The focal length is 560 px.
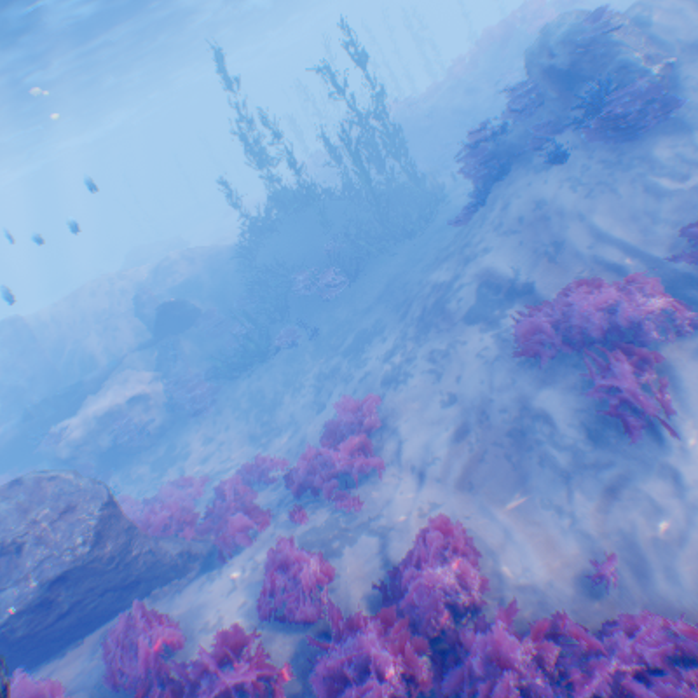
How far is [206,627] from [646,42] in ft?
43.9

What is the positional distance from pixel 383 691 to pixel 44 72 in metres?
29.6

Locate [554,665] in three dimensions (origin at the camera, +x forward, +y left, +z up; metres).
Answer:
(6.70, -2.24, -3.41)

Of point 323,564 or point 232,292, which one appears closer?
point 323,564

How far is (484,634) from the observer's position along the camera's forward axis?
6.65 meters

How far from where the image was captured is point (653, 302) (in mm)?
8769

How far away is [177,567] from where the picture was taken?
10785 mm

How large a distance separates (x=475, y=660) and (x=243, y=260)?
1837cm

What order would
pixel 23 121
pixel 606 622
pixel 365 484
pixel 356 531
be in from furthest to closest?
pixel 23 121, pixel 365 484, pixel 356 531, pixel 606 622

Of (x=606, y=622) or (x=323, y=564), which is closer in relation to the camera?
(x=606, y=622)

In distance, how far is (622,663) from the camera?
611 centimetres

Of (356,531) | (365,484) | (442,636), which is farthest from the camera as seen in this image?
(365,484)

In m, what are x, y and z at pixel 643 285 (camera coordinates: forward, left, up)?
(9.23, -4.82, 1.11)

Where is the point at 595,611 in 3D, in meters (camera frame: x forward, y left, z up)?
(7.01, -2.86, -2.98)

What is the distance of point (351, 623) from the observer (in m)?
7.16

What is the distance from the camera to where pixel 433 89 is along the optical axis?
2922 cm

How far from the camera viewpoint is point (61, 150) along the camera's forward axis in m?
56.7

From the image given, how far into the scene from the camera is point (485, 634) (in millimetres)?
6632

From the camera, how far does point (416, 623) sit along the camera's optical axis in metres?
7.28

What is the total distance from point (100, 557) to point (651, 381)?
9218 mm

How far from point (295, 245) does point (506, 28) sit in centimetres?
1417

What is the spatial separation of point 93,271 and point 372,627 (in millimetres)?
52382

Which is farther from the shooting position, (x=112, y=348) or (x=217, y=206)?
(x=217, y=206)
